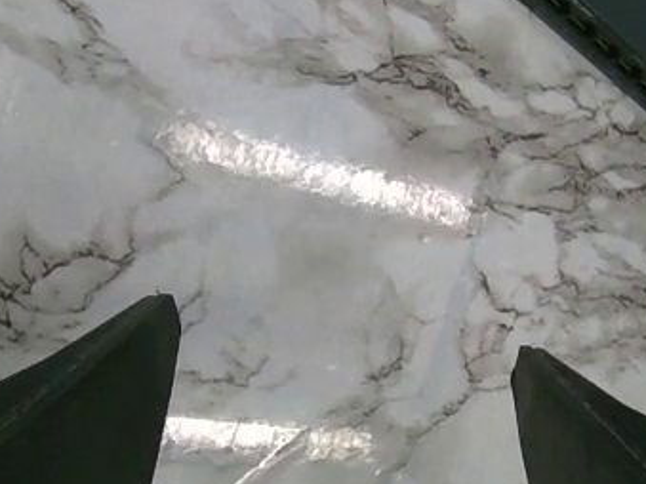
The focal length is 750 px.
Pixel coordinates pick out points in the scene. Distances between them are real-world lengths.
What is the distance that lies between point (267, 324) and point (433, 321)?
6.5 cm

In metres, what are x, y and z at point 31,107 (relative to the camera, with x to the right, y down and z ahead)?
(-0.079, -0.036, 0.209)

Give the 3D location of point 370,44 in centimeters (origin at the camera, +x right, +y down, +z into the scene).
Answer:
(1.6, -6.5, 24.9)

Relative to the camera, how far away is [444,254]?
0.271 meters

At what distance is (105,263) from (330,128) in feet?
0.271

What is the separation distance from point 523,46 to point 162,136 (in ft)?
0.454

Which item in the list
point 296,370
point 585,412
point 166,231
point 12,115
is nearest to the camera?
point 585,412

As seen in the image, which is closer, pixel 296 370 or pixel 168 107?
pixel 168 107

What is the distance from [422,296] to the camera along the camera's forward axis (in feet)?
0.881

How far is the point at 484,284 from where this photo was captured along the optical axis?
0.280m

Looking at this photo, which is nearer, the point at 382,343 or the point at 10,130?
the point at 10,130

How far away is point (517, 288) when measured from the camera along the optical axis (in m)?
0.287

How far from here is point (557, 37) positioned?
0.926 feet

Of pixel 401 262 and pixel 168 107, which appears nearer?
pixel 168 107

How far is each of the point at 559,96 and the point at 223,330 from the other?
157 mm

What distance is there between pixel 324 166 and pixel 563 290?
118 millimetres

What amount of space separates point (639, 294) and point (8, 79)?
0.257 meters

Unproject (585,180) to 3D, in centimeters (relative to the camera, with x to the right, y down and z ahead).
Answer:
(10.6, -2.5, 29.6)

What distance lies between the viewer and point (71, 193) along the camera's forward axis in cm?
21.5

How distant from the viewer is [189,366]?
235 millimetres

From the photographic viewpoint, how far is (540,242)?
289mm

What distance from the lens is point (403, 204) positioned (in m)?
0.261

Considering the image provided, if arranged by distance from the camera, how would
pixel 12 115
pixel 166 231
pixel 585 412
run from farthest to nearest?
pixel 166 231 > pixel 12 115 > pixel 585 412
